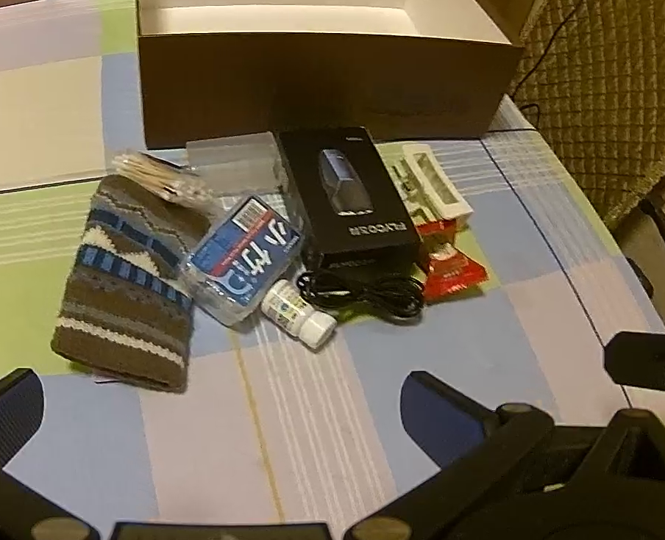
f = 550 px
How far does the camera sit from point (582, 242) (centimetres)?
50 centimetres
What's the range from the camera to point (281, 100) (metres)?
0.44 metres
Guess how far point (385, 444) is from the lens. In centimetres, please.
35 centimetres
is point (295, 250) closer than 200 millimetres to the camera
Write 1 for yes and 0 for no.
0
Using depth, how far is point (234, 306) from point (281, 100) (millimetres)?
187 millimetres
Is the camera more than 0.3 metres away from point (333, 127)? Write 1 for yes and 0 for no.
1
